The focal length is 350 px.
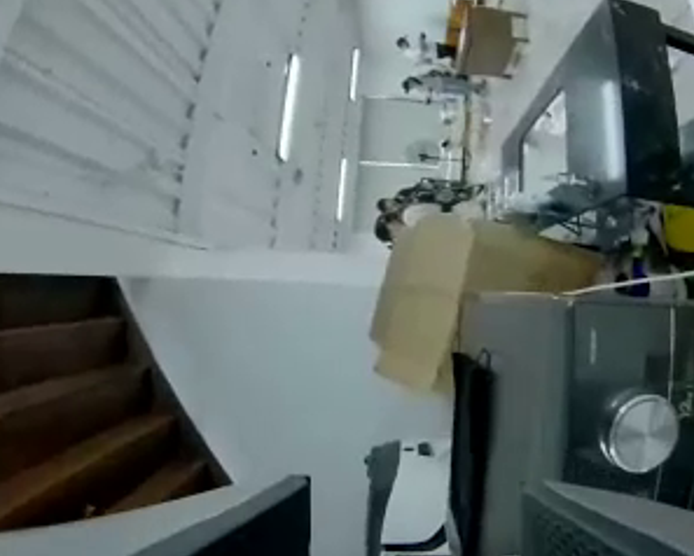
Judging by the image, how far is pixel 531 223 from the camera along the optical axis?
100.3cm

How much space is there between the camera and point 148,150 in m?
2.093

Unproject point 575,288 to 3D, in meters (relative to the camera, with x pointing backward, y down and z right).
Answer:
(-0.950, 0.025, 0.712)

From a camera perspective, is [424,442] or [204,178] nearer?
[424,442]

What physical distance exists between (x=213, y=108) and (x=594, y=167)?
2624 millimetres

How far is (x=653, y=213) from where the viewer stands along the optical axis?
0.862 m

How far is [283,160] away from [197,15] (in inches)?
59.31

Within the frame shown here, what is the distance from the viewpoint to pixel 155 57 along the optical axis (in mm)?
1967

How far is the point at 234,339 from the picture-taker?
1.758m

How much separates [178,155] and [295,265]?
3.980ft

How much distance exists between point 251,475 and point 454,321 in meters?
1.384

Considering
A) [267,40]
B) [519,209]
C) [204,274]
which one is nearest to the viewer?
[519,209]

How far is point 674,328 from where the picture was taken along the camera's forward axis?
0.658 feet

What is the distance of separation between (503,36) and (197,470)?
15.886ft

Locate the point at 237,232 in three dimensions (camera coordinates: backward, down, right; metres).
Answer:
(-3.358, -0.432, -1.044)

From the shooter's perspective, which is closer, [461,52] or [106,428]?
[106,428]

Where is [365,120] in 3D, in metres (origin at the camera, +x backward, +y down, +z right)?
(-6.550, -3.045, 0.288)

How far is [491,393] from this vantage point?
43.8 centimetres

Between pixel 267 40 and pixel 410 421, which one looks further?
pixel 267 40

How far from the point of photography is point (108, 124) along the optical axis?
1.738 m

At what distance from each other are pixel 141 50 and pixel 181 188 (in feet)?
3.108

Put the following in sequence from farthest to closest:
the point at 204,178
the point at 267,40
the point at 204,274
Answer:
the point at 267,40, the point at 204,178, the point at 204,274

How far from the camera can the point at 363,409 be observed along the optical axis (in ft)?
5.401
